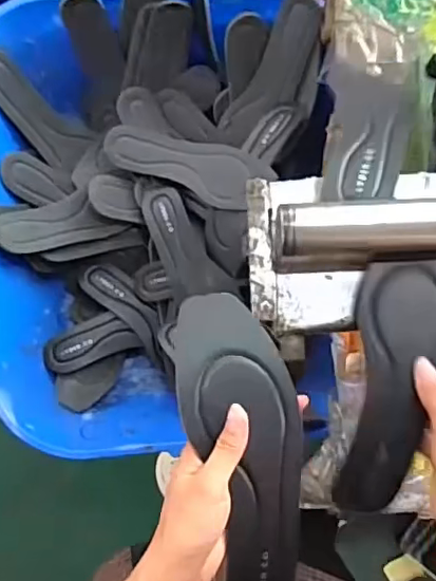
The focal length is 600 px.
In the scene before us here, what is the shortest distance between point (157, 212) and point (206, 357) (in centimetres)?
48.2

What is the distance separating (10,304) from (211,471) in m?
0.53

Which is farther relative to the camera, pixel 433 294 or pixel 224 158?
pixel 224 158

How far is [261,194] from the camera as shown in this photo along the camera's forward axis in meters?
0.49

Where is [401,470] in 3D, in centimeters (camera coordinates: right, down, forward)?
(14.7, 14.3, 45.3)

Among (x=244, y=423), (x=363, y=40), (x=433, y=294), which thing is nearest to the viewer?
(x=244, y=423)

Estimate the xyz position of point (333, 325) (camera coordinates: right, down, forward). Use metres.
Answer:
(0.092, 0.029, 0.475)

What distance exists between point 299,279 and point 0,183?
51.3 centimetres

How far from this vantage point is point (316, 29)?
81.0cm

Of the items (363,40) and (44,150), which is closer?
(363,40)

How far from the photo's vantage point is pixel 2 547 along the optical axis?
4.900 feet

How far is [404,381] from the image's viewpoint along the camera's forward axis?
44.9cm

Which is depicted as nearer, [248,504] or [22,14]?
[248,504]

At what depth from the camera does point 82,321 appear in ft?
2.96

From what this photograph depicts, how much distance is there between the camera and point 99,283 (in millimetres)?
886

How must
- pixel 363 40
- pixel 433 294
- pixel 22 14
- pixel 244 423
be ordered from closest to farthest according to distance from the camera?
pixel 244 423
pixel 433 294
pixel 363 40
pixel 22 14

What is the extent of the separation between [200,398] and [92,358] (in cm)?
49.7

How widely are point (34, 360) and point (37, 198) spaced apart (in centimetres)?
22.6

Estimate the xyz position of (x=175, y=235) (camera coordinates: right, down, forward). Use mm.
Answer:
(-56, -70, 833)

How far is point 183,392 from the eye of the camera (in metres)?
0.39

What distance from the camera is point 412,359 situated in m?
0.45

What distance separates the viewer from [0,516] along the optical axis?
1519mm

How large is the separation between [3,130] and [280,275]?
0.54 m
